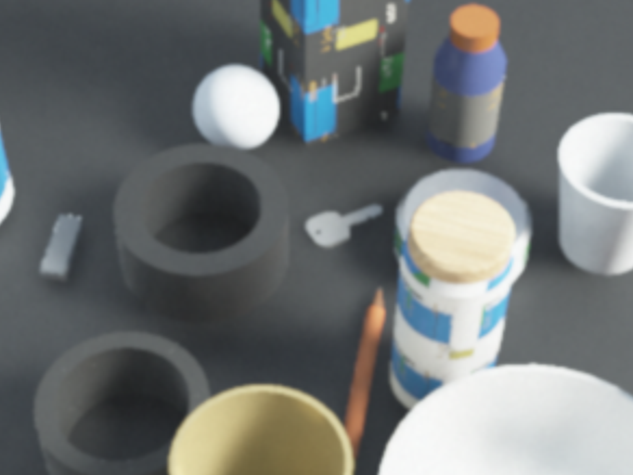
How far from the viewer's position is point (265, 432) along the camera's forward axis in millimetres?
748

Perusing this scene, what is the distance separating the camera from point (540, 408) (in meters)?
0.804

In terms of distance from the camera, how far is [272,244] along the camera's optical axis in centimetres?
85.4

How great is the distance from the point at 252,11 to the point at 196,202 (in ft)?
0.669

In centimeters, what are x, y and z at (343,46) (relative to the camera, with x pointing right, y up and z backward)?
(1.8, 12.4, -91.9)

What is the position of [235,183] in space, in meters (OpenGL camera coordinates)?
(-0.053, 0.035, -0.904)

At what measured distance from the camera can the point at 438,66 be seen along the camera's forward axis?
3.010 feet

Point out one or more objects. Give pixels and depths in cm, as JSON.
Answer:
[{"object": "pen", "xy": [363, 376], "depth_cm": 83.7}, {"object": "cup", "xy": [616, 174], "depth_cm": 91.3}, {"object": "key", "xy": [337, 226], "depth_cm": 92.2}]

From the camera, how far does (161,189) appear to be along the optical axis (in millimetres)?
899

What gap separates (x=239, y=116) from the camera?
36.59 inches

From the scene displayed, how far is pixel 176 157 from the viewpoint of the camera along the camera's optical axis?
900mm

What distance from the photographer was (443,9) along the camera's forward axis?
1067 millimetres
